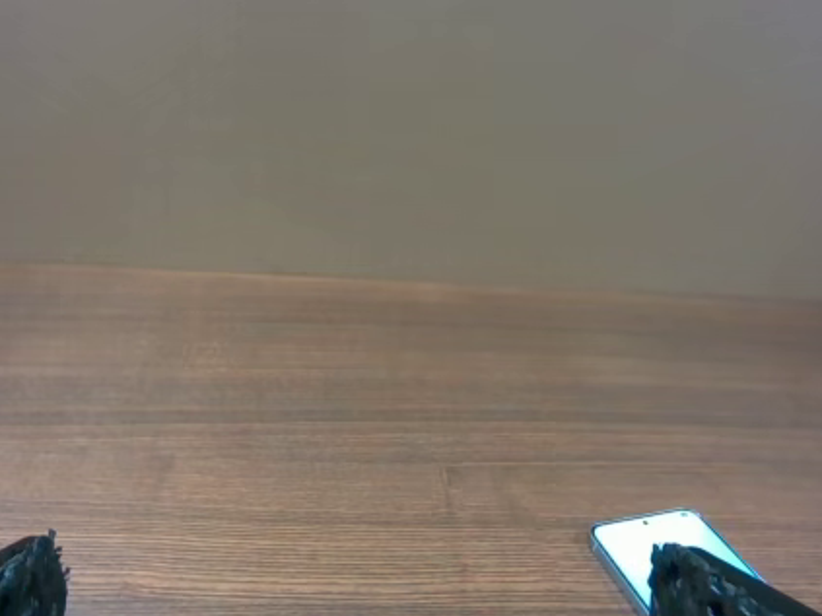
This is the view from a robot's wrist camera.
Distance from the claw tips to the phone is estimated at 28.2 centimeters.
